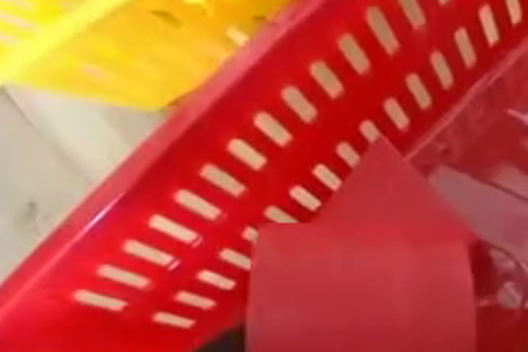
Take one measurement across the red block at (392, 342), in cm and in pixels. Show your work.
Physical size ≈ 3.2 cm
Edges: (247, 342), (474, 342)
Size in pixels = 474 − 247 = 227 px
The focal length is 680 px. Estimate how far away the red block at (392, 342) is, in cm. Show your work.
Depth = focal length × physical size / size in pixels = 680 × 3.2 / 227 = 9.6 cm
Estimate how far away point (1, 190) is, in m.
0.194
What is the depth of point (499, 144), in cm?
15.8
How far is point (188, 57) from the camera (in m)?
0.163
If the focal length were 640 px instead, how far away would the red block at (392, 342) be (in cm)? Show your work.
Depth = focal length × physical size / size in pixels = 640 × 3.2 / 227 = 9.0 cm
